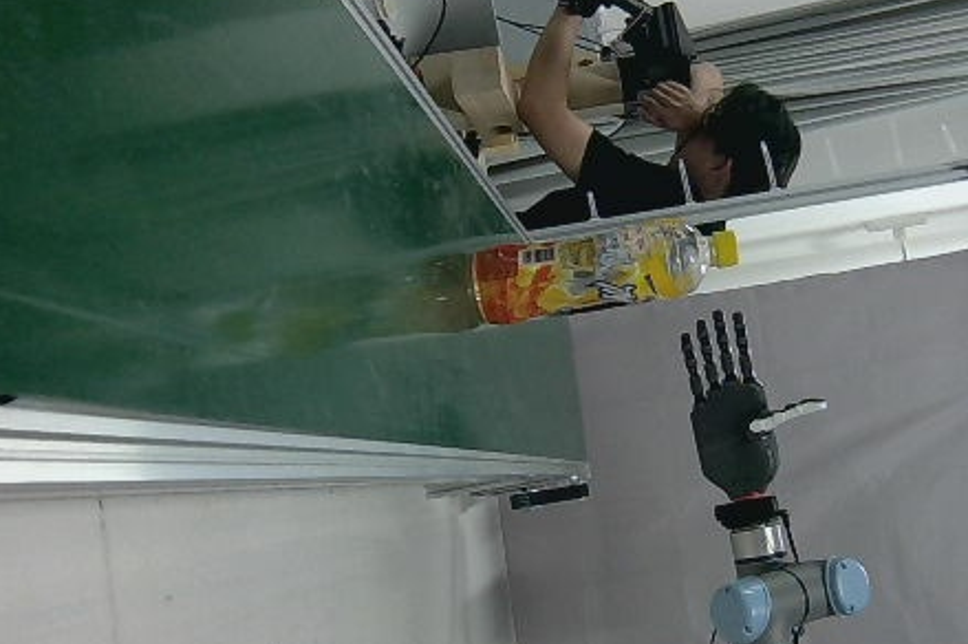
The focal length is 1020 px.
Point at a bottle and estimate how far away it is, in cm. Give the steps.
Pixel: (556, 290)
Opposite edges: (600, 234), (612, 306)
Size in pixels = √((612 - 600)² + (306 - 234)²) = 73 px
Physical size ≈ 6.2 cm
Distance from the camera = focal length × physical size / size in pixels = 1020 × 6.2 / 73 = 86.6 cm
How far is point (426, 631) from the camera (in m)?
1.239
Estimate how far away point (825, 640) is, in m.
1.712
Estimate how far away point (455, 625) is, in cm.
137.1
